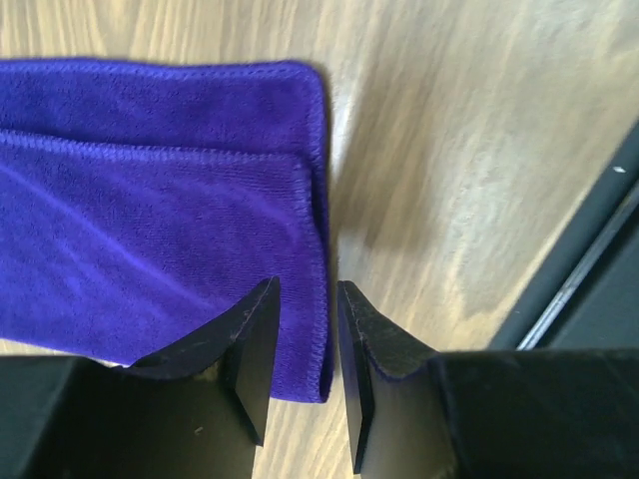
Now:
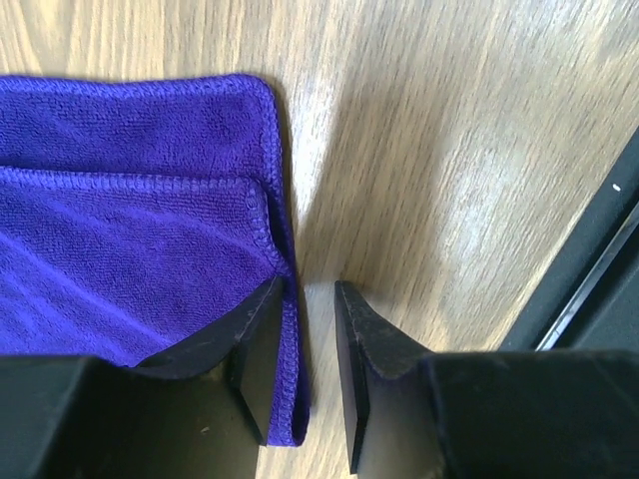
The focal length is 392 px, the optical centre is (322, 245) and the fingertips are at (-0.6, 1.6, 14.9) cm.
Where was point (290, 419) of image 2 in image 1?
[318, 379]
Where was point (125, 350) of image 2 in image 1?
[165, 314]
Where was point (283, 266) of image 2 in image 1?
[317, 237]
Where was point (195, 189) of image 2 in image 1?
[246, 161]
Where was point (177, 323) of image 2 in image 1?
[218, 288]
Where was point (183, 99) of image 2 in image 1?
[237, 81]
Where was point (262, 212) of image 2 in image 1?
[305, 184]
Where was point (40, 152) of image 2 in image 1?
[101, 127]
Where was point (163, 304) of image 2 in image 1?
[205, 270]
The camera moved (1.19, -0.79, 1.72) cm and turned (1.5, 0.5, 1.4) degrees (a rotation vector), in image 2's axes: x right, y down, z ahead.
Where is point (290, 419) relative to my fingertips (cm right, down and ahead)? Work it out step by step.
Same point in image 1: (318, 379)
Lens distortion: small
Without the rotation = (318, 379) rotated by (-1.5, -0.5, -1.4) degrees = (318, 391)
Parallax in x = 318 − 290 = 28 px
Pixels from centre = 318 − 322 = -4 px
Depth = (focal length × move right − pixels from centre × move ahead) / parallax = (392 × 1.19 − (-4) × 1.72) / 28 = (466.48 − (-6.88)) / 28 = 473.36 / 28 = 16.9 cm
Right of the camera = (x − centre x) × depth / focal length = (290 − 322) × 16.9 / 392 = -1.4 cm
Down from the camera = (y − centre y) × depth / focal length = (419 − 245) × 16.9 / 392 = 7.5 cm
Offset = (right, down, depth) − fingertips = (-1.4, 7.5, 16.9) − (-0.6, 1.6, 14.9) = (-0.8, 5.9, 2.0) cm
Between the fingers? no
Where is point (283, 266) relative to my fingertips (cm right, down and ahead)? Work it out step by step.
Same point in image 1: (317, 237)
Lens distortion: small
Without the rotation = (317, 237) rotated by (-1.5, -0.5, -1.4) degrees = (314, 247)
Parallax in x = 314 − 283 = 31 px
Pixels from centre = 314 − 322 = -8 px
Depth = (focal length × move right − pixels from centre × move ahead) / parallax = (392 × 1.19 − (-8) × 1.72) / 31 = (466.48 − (-13.76)) / 31 = 480.24 / 31 = 15.5 cm
Right of the camera = (x − centre x) × depth / focal length = (283 − 322) × 15.5 / 392 = -1.5 cm
Down from the camera = (y − centre y) × depth / focal length = (266 − 245) × 15.5 / 392 = 0.8 cm
Offset = (right, down, depth) − fingertips = (-1.5, 0.8, 15.5) − (-0.6, 1.6, 14.9) = (-0.9, -0.8, 0.6) cm
Between the fingers? maybe
